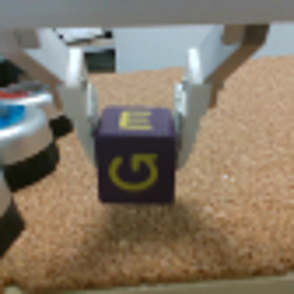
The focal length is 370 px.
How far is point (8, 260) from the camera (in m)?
0.170
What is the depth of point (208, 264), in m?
0.156
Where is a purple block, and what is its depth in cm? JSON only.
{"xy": [134, 145], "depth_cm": 17.0}
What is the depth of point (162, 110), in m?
0.190
